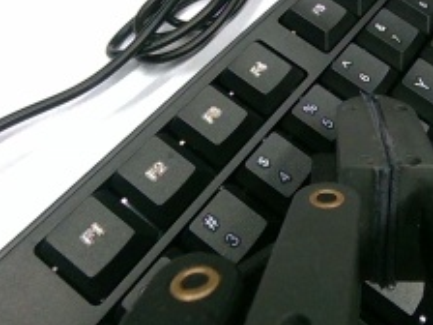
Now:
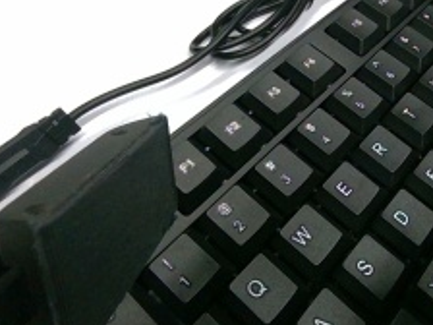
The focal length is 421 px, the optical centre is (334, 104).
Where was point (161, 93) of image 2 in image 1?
[72, 113]
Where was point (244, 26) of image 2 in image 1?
[177, 16]
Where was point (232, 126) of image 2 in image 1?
[156, 169]
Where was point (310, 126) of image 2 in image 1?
[262, 159]
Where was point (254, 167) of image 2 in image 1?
[187, 226]
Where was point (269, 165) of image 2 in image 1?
[209, 221]
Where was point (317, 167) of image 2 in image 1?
[276, 214]
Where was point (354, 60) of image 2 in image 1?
[318, 60]
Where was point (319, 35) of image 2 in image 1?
[272, 28]
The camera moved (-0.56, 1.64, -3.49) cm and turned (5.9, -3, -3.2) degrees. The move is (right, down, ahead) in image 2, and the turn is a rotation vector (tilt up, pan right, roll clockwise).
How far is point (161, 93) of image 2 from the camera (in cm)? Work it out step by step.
Same point in image 1: (72, 113)
Lens distortion: small
Corrected for the turn = (72, 113) rotated by (-5.9, 3, 3.2) degrees = (99, 142)
Disparity in x = 99 − 161 = -62 px
Pixels from centre = 99 − 334 = -235 px
Depth = (focal length × move right − pixels from centre × move ahead) ÷ disparity = (421 × (-0.56) − (-235) × (-3.49)) ÷ (-62) = (-235.76 − 820.15) ÷ (-62) = -1055.91 ÷ (-62) = 17.0 cm
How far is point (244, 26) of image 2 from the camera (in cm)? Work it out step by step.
Same point in image 1: (177, 16)
Lens distortion: small
Corrected for the turn = (177, 16) rotated by (-5.9, 3, 3.2) degrees = (208, 54)
Disparity in x = 208 − 244 = -36 px
Pixels from centre = 208 − 334 = -126 px
Depth = (focal length × move right − pixels from centre × move ahead) ÷ disparity = (421 × (-0.56) − (-126) × (-3.49)) ÷ (-36) = (-235.76 − 439.74) ÷ (-36) = -675.5 ÷ (-36) = 18.8 cm
